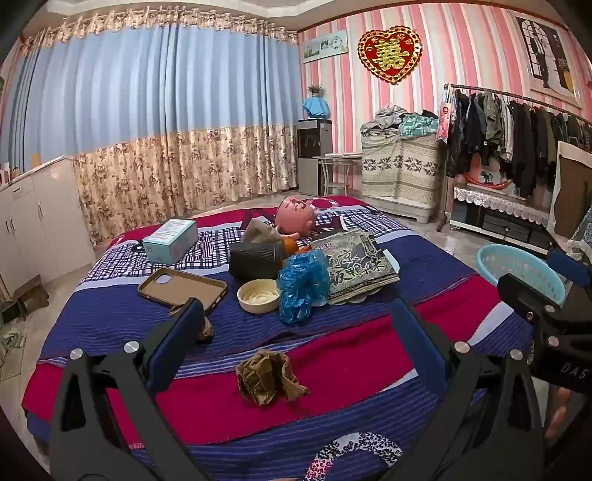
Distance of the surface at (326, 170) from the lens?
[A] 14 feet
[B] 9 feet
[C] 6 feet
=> B
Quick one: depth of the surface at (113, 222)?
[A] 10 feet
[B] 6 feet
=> B
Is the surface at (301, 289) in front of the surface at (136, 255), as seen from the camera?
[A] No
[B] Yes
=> B
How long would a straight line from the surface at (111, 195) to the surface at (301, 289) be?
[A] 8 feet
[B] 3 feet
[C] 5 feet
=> A
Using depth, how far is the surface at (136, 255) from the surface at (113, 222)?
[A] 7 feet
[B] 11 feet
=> A
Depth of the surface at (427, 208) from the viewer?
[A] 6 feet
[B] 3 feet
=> A
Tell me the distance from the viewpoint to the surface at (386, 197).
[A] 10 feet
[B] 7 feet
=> B
